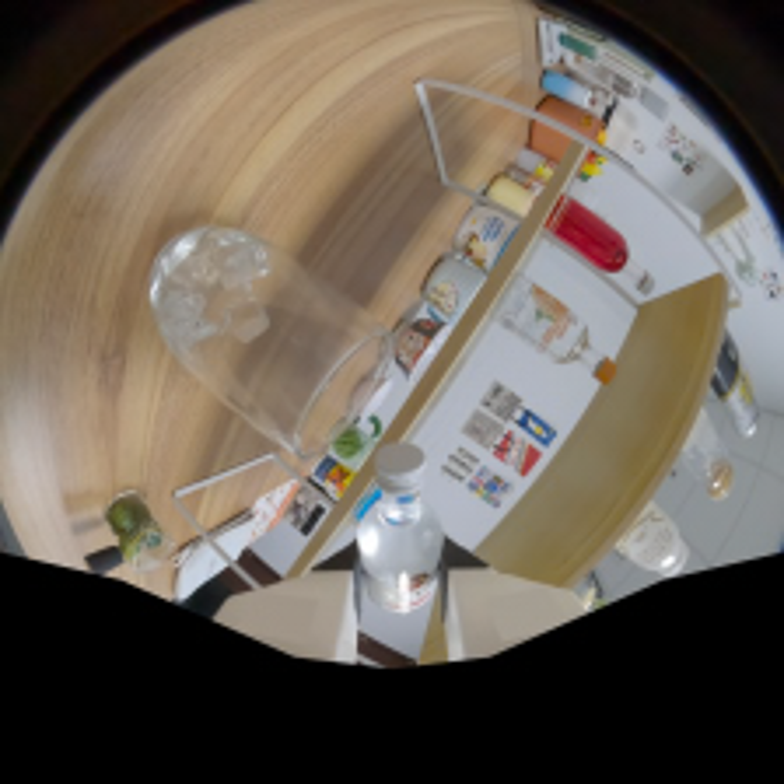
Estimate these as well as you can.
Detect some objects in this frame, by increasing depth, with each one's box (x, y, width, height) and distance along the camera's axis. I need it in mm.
- glass with ice: [150, 228, 242, 230], 91 mm
- red liquid bottle: [546, 196, 108, 98], 161 mm
- food can: [452, 206, 66, 67], 500 mm

